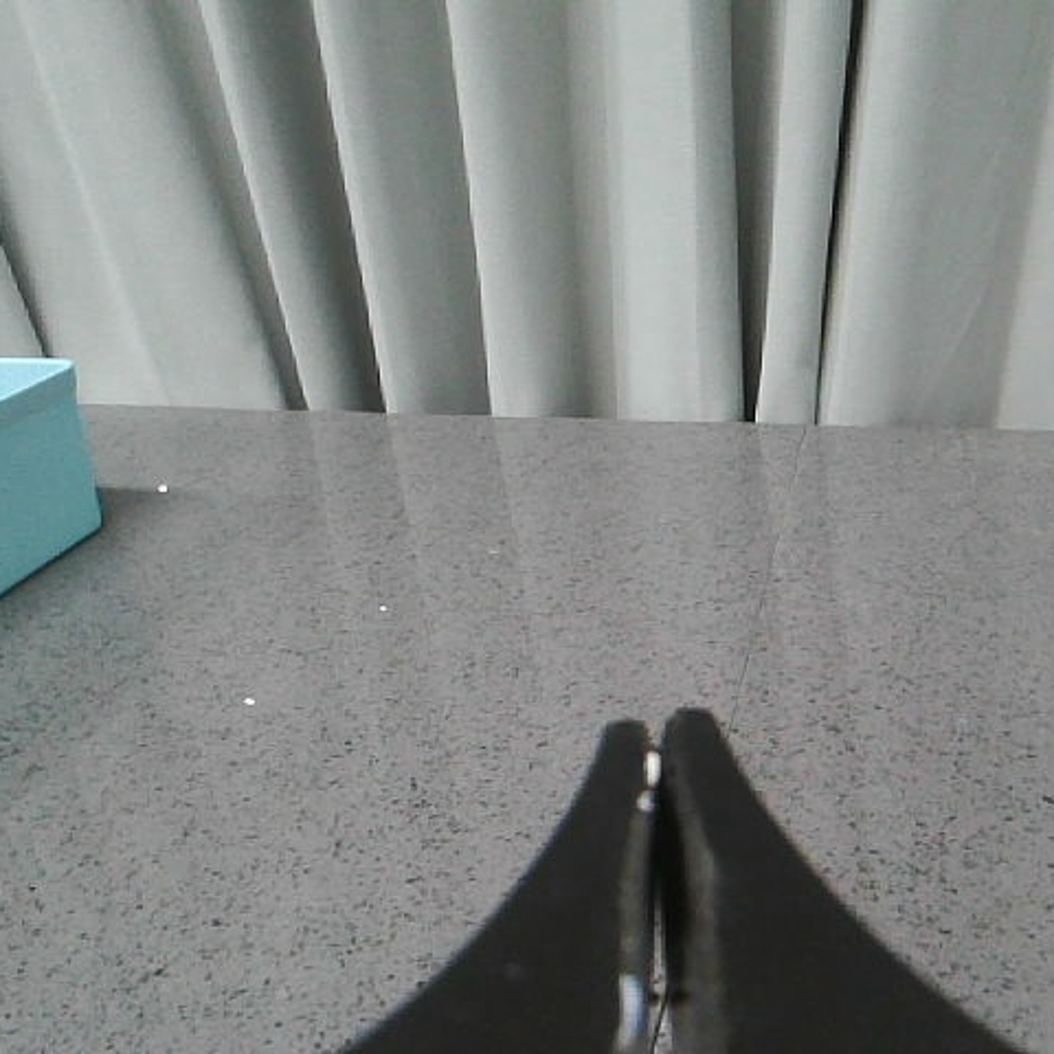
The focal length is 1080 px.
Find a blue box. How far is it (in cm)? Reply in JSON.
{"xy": [29, 503], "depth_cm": 59.5}
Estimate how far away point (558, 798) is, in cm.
41.8
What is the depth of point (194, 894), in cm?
38.6
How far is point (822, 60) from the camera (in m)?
0.623
